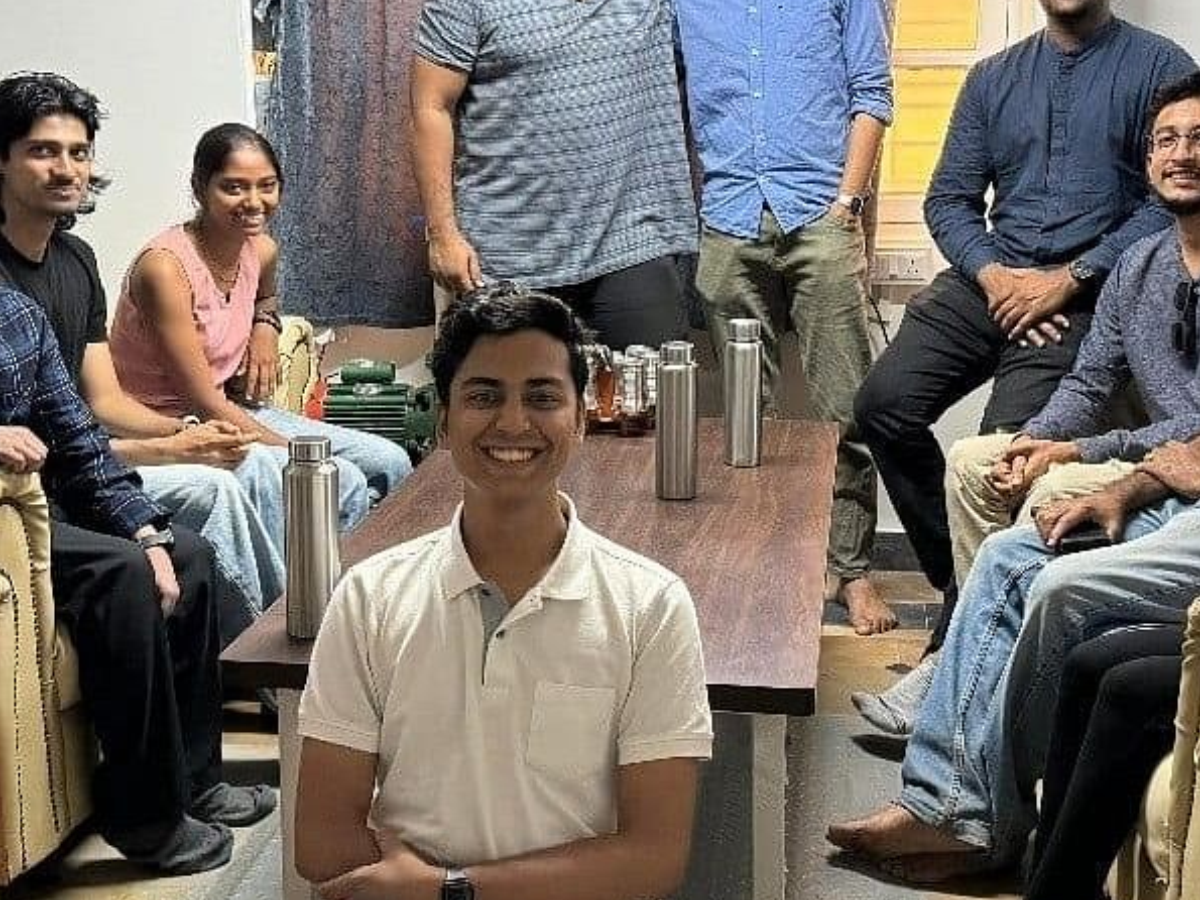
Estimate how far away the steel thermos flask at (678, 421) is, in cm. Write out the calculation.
Opposite edges: (676, 342), (675, 501)
True size ≈ 25.1 cm
Size in pixels = √((676 - 675)² + (501 - 342)²) = 159 px
Focal length ≈ 1920 px
Depth = focal length · true size / size in pixels = 1920 · 25.1 / 159 = 303.1 cm
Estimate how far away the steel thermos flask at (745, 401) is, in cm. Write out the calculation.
Opposite edges: (743, 317), (742, 468)
True size ≈ 25.7 cm
Size in pixels = √((743 - 742)² + (468 - 317)²) = 151 px
Depth = focal length · true size / size in pixels = 1920 · 25.7 / 151 = 326.8 cm
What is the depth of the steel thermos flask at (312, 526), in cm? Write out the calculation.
Opposite edges: (312, 436), (312, 640)
True size ≈ 25.4 cm
Size in pixels = 640 - 436 = 204 px
Depth = focal length · true size / size in pixels = 1920 · 25.4 / 204 = 239.1 cm
